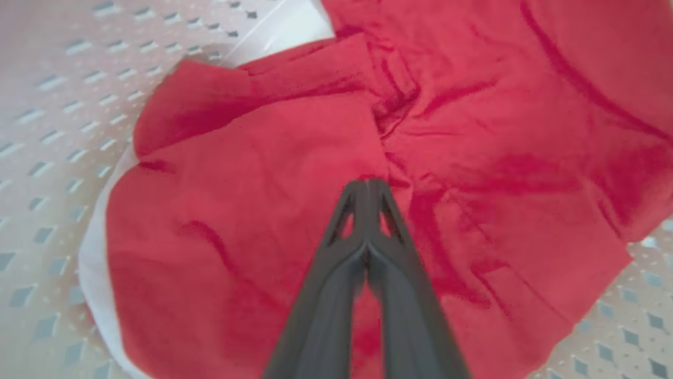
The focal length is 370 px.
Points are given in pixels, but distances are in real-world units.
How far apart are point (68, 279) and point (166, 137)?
61mm

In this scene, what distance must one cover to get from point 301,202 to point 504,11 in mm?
121

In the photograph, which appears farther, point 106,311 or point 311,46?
point 311,46

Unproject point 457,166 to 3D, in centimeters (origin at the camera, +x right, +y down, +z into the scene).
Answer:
(6.3, -1.2, 18.2)

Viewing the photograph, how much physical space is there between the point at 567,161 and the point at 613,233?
0.04 m

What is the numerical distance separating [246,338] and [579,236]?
0.452ft

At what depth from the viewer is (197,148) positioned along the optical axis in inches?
5.33

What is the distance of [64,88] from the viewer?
0.10m

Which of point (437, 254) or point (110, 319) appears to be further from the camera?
point (437, 254)

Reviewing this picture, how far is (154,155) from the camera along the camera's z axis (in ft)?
0.46

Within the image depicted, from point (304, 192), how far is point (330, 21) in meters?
0.08

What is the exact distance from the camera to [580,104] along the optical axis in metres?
0.16

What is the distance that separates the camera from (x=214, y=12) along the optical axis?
0.421ft

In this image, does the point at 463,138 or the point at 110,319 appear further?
the point at 463,138

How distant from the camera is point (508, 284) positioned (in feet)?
0.51

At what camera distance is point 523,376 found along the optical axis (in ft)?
0.48

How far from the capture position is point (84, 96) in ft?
0.36

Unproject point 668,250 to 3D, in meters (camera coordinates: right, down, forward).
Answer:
(0.147, 0.027, 0.149)

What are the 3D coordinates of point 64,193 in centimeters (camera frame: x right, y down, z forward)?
(-9.7, 0.1, 13.0)

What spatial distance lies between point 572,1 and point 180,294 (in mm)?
192

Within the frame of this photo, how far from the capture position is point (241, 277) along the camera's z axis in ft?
0.45
